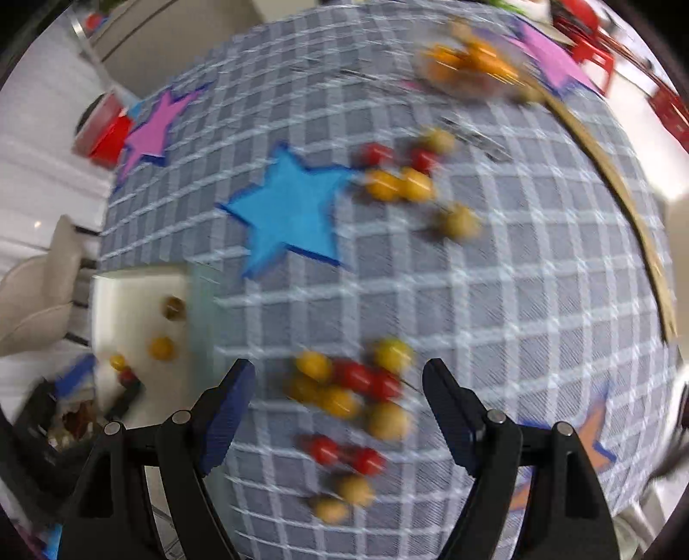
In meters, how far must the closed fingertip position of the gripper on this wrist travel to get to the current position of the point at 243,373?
0.050

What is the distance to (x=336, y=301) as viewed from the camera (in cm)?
18.8

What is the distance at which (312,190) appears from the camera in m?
0.202

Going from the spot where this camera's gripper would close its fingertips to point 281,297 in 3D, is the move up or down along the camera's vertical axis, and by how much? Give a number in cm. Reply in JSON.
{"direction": "up", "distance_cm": 3.4}

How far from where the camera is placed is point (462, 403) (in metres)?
0.074

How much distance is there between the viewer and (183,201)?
235 millimetres

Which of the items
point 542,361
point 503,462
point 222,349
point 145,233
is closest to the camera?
point 503,462

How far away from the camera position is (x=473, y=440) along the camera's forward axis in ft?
0.201

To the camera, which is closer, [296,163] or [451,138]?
[451,138]

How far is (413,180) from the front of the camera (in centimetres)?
16.5

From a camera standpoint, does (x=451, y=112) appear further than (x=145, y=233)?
No

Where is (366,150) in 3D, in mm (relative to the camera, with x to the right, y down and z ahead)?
(22, -110, 182)

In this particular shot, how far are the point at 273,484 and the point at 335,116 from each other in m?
0.335

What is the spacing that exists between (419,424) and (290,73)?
0.372m

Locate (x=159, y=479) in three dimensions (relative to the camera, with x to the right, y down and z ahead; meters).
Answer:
(-0.221, 0.229, 0.209)

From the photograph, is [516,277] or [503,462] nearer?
[503,462]

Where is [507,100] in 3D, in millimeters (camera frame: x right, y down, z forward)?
(169, -194, 169)

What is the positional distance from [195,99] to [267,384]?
0.387 metres

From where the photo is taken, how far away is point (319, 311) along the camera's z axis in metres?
0.190

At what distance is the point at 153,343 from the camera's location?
0.661 ft

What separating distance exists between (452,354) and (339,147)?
18.6 centimetres

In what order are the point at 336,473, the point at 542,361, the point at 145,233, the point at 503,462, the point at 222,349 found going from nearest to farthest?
the point at 503,462, the point at 542,361, the point at 336,473, the point at 222,349, the point at 145,233

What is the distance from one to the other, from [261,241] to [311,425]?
151 mm

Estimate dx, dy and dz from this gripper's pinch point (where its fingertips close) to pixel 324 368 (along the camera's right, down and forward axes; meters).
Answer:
(-0.010, 0.014, 0.047)

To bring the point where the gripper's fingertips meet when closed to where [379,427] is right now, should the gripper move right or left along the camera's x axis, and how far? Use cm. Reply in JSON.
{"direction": "right", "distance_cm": 2.5}

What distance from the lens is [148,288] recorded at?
0.233 metres
